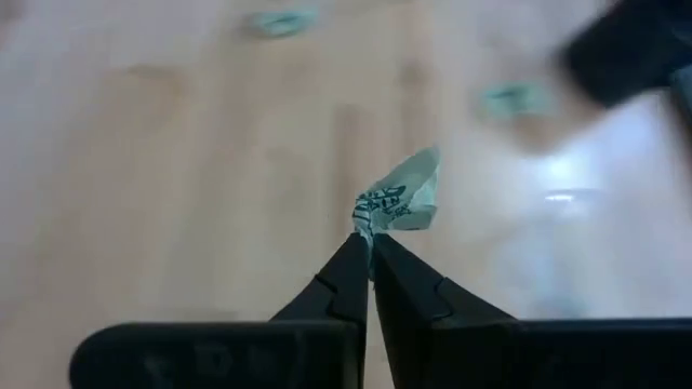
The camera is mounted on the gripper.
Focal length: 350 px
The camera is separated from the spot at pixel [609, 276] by 25.5 cm.
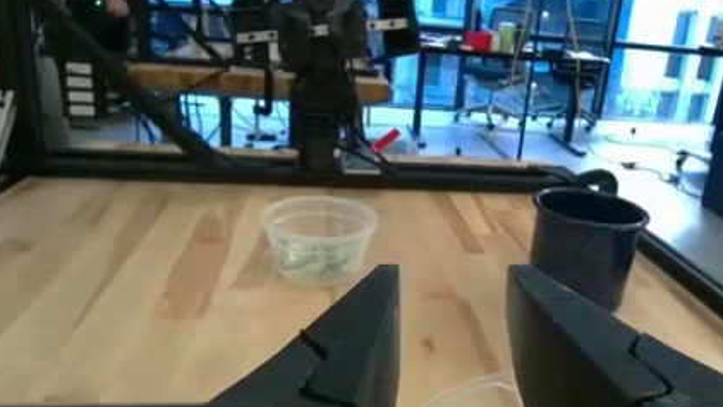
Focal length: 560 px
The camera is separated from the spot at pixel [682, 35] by 428.8 cm.
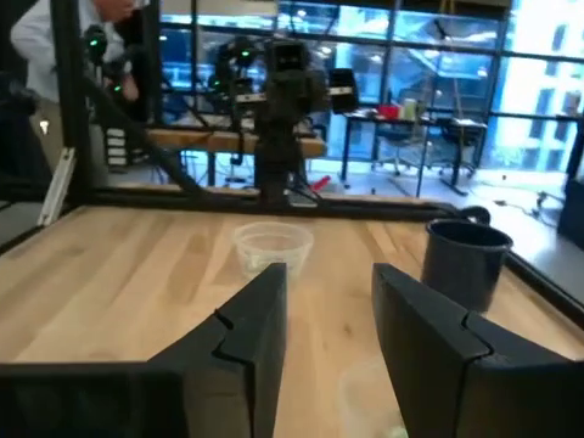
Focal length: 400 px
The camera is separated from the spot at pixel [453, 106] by 418.3 cm.
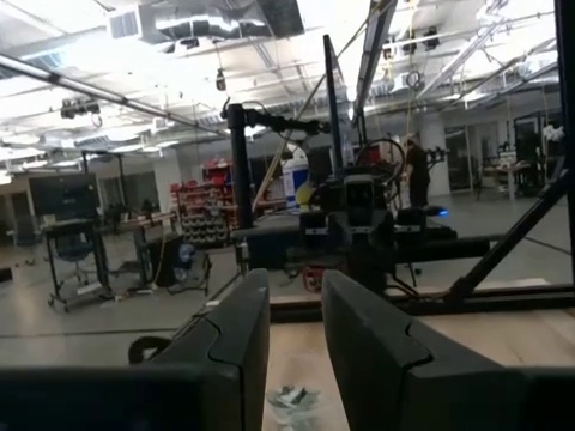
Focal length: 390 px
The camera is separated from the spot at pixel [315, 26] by 370.7 cm.
